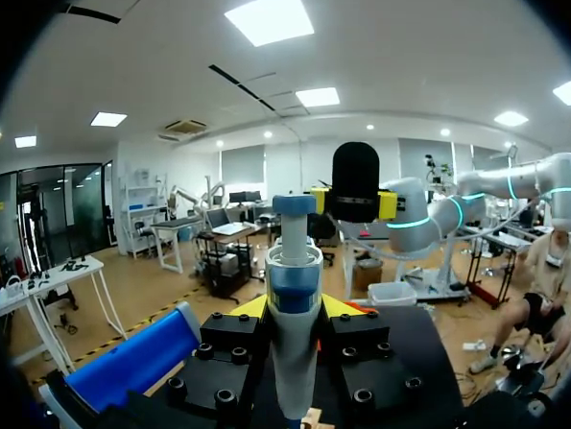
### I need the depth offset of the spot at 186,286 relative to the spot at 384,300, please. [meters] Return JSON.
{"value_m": 0.91}

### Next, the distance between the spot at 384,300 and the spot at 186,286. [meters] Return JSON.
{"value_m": 2.33}

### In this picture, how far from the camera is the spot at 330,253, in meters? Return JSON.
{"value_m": 3.32}

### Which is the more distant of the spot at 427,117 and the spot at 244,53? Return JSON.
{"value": "spot at 427,117"}

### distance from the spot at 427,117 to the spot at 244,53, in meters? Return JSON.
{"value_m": 3.25}

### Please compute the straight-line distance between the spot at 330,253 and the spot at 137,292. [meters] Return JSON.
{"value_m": 3.04}

